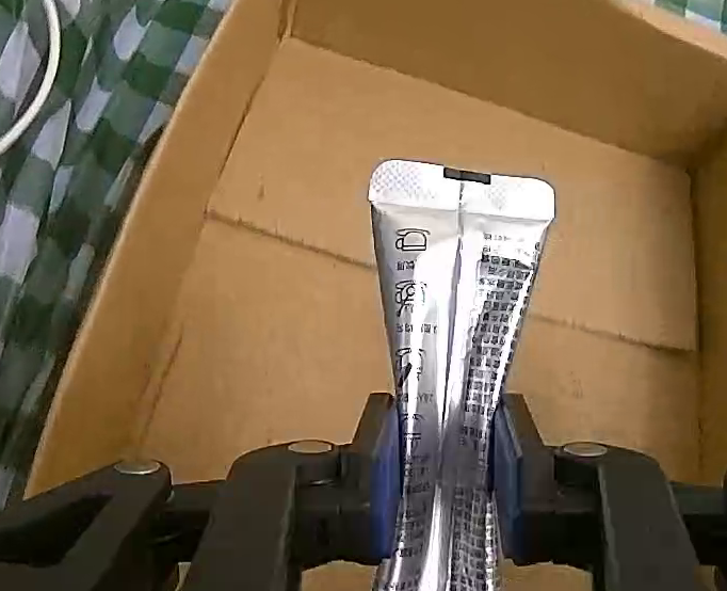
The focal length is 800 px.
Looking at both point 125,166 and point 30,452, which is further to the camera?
point 125,166

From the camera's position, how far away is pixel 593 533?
96 millimetres

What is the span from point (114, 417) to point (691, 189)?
0.358 m

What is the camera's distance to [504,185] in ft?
0.532

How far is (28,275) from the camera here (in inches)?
14.20

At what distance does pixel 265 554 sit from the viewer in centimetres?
7.8

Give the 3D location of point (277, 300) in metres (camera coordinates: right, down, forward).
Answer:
(-0.041, 0.002, 0.375)

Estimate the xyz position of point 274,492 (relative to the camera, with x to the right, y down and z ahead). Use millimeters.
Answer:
(-11, 23, 92)

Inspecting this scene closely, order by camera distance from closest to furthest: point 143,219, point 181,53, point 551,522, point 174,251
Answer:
point 551,522
point 143,219
point 174,251
point 181,53

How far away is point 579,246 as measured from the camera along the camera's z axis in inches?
16.68

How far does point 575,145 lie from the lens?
45.7 cm

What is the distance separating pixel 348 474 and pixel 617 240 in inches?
14.11

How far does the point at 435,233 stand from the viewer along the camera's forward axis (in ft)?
0.521

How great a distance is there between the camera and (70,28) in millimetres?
346

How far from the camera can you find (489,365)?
14.8cm

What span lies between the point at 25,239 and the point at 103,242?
0.052 m

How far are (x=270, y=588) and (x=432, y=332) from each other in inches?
3.33

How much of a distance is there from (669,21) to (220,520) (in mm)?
386

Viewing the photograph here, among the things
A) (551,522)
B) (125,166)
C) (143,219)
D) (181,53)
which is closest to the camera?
(551,522)

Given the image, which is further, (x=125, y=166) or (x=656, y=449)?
(x=125, y=166)

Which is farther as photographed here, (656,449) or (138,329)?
(656,449)

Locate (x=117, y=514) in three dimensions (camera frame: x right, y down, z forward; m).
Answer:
(-0.029, 0.026, 0.087)

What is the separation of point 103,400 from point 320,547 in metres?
0.194
